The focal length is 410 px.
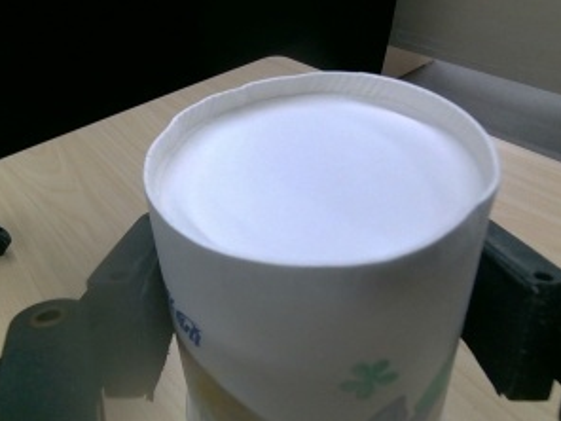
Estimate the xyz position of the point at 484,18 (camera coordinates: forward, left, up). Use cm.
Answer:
(142.7, -70.5, 66.7)

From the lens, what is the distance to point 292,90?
8.8 centimetres

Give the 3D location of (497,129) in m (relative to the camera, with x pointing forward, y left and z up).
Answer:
(1.605, -0.841, 0.313)

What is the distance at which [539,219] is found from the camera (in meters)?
0.326

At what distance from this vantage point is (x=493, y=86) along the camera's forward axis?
155.0 centimetres

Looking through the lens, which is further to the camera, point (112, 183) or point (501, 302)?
point (112, 183)

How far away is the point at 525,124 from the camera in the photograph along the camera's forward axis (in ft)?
4.995

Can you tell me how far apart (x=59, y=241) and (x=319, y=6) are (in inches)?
37.98

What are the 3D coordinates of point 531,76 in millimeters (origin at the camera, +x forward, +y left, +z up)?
(1418, -861, 459)

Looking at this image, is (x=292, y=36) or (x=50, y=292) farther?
(x=292, y=36)

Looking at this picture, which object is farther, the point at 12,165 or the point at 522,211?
the point at 12,165

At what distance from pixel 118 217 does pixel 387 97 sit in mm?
314

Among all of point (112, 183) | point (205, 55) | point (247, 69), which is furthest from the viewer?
point (205, 55)

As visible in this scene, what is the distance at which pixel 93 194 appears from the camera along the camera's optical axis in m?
0.379

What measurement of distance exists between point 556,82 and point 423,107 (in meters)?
1.620

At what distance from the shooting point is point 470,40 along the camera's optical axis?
150.5cm

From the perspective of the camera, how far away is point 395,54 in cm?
182.9

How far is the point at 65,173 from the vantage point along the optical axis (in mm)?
409

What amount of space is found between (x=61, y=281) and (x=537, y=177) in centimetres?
40.2

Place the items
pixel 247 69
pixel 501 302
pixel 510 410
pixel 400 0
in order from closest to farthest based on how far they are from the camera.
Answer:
pixel 501 302 → pixel 510 410 → pixel 247 69 → pixel 400 0

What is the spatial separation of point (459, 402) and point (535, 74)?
1522mm

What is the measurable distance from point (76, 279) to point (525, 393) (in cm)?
30.0

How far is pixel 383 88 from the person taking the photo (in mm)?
83
